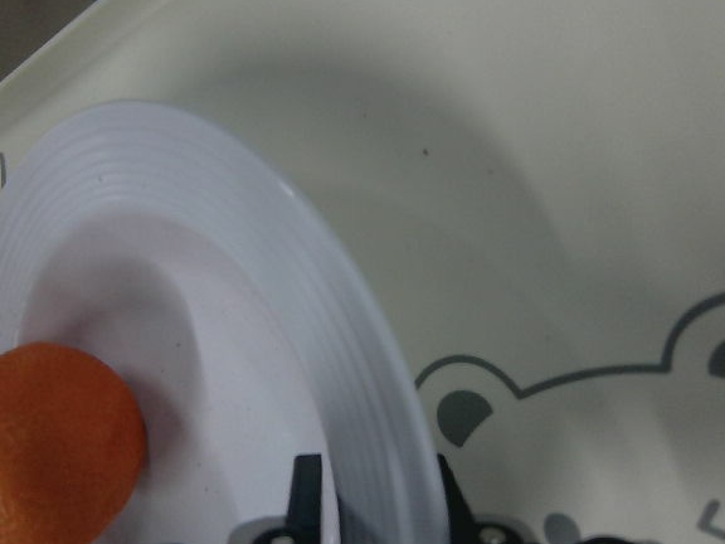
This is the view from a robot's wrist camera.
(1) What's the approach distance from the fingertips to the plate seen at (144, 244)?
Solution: Around 2.8 cm.
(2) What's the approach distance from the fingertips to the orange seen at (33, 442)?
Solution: Around 0.8 cm.
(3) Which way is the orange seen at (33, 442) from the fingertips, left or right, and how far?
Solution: Left 9.5 cm.
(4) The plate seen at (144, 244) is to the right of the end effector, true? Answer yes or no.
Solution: No.
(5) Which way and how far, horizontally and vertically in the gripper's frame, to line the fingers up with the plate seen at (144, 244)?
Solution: Left 6.8 cm, up 6.6 cm.
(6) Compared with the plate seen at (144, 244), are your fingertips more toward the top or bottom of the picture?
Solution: Bottom.
